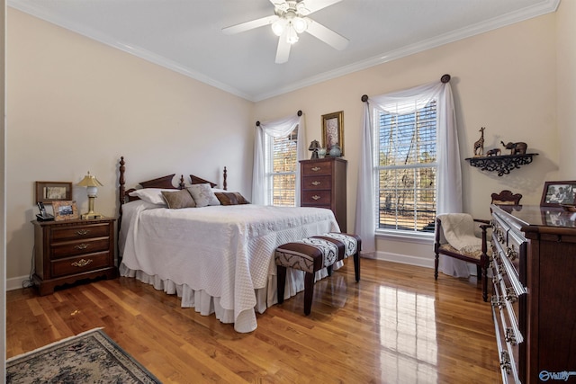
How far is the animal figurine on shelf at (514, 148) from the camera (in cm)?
264.6
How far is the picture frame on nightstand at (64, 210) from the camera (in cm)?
270.9
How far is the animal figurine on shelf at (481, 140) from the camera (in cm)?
286.7
